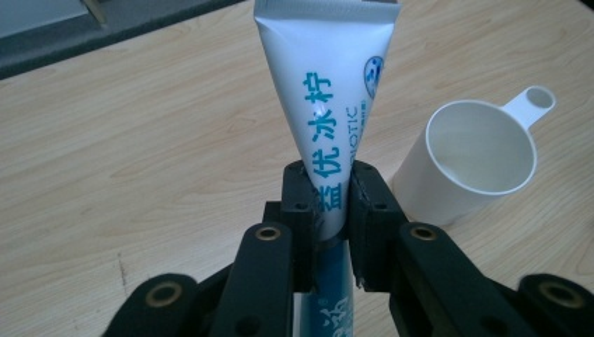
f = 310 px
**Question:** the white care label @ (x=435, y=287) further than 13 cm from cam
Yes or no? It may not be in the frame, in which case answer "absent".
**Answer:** absent

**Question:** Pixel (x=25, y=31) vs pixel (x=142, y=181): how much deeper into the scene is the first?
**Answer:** 86.7 cm

